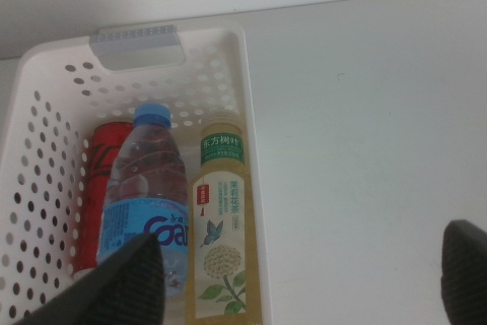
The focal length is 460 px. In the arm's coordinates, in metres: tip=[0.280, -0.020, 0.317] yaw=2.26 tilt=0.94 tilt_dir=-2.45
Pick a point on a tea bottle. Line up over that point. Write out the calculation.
Tea bottle: at (222, 234)
Going straight down, the gripper lands: below the image
Gap right in the image ≈ -0.061 m
Gap up in the image ≈ 0.093 m
Image right, in the arm's axes = (cos(yaw), sin(yaw)) = (cos(2.26), sin(2.26)) = (-0.636, 0.772)
Image up, in the arm's axes = (-sin(yaw), cos(yaw)) = (-0.772, -0.636)
Move = gap right × image right + gap up × image up = -0.061 × (-0.636, 0.772) + 0.093 × (-0.772, -0.636) = (-0.033, -0.106) m
New position = tip + move = (0.280, -0.020) + (-0.033, -0.106) = (0.247, -0.126) m
Length of the move = √((-0.033)² + (-0.106)²) = 0.111 m
Lined up before moving (within 0.02 m)? 0.111 ≥ 0.02, so no
